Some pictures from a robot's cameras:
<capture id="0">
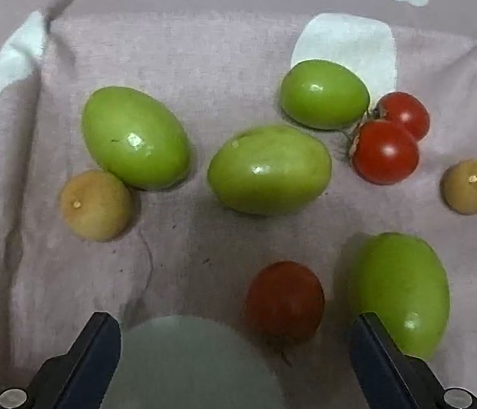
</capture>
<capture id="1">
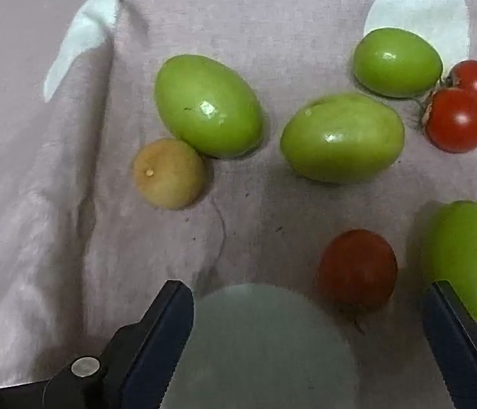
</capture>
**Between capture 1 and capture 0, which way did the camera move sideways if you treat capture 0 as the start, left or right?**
left

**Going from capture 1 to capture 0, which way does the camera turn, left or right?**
right

